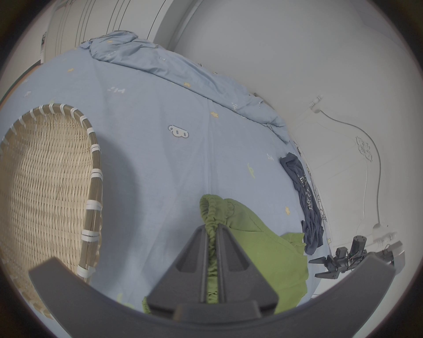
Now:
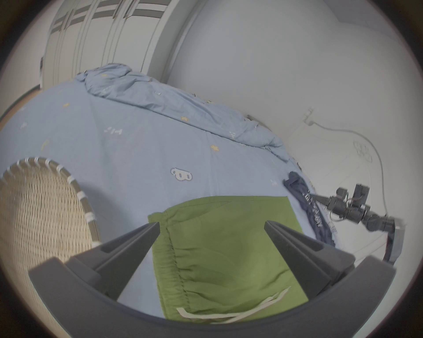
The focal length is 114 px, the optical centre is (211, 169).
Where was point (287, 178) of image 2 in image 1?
[284, 156]
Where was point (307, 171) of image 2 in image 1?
[306, 157]
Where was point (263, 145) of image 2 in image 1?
[264, 122]
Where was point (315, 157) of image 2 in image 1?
[315, 145]
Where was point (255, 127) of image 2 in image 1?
[259, 103]
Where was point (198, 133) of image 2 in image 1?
[200, 99]
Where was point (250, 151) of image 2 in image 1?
[250, 125]
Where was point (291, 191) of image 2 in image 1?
[286, 170]
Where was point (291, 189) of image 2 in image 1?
[287, 168]
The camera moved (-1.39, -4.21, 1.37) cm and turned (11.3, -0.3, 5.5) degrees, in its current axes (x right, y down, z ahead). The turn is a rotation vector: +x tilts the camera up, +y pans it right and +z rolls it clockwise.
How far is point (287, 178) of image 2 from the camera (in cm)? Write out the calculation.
Match in image 1: (284, 156)
Lens distortion: too large to triangulate
Depth ≈ 59.9 cm
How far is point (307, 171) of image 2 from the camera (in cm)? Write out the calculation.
Match in image 1: (306, 157)
Lens distortion: too large to triangulate
Depth ≈ 89.7 cm
